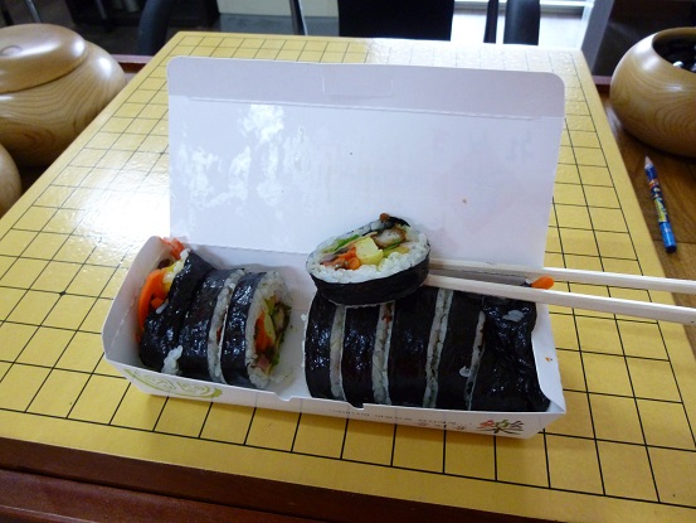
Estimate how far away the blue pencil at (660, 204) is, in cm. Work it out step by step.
Opposite edges: (645, 156), (673, 252)
True span parallel to the image plane ≈ 8.1 cm
Span in the image = √((673 - 645)² + (252 - 156)²) = 100 px
Focal length ≈ 500 px
Distance = focal length · true span / span in the image = 500 · 8.1 / 100 = 40.5 cm
